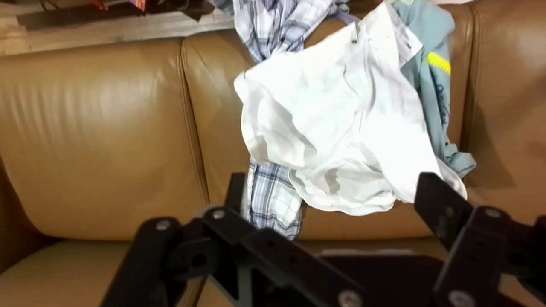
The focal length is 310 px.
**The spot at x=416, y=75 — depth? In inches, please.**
21.6 in

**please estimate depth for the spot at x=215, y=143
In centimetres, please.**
73.3 cm

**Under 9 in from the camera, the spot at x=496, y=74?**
No

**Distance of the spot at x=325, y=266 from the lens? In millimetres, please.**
81 mm

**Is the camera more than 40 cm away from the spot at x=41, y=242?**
Yes

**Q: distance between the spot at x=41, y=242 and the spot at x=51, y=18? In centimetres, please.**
82.3 cm

